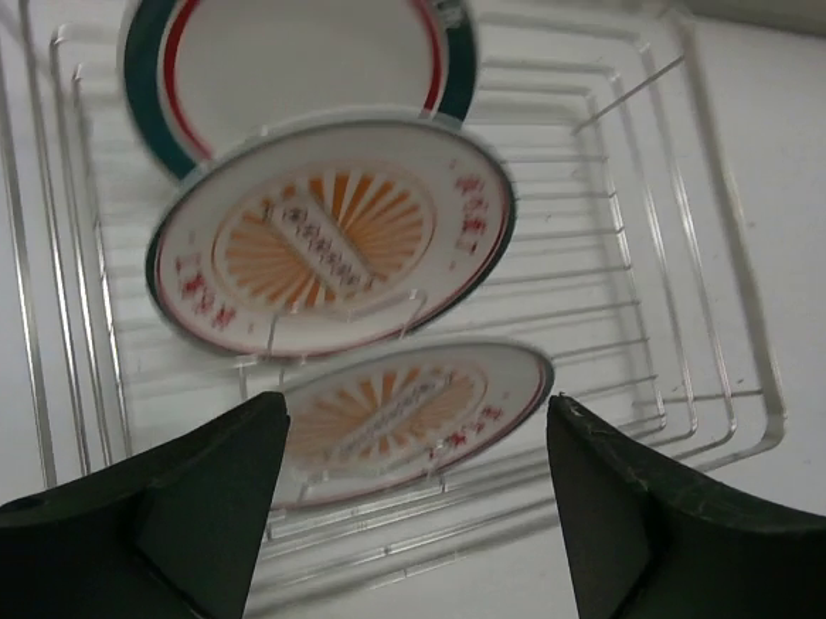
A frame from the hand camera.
[INFO] forward TCP travel left to the rack at column 659, row 343: 21.9 cm
[INFO] forward TCP travel left to the plate at column 211, row 70: 18.0 cm
[INFO] the rack at column 659, row 343 left/right of gripper: Right
[INFO] the plate at column 211, row 70 lateral offset from jaws: Left: 9.9 cm
